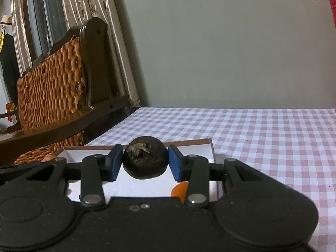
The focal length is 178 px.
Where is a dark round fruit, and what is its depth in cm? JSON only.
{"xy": [145, 160], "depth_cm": 12.6}
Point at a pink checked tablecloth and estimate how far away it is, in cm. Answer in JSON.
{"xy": [257, 135], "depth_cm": 31.9}
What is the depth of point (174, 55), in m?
0.59
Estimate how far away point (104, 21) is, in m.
0.65
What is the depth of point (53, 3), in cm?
118.8
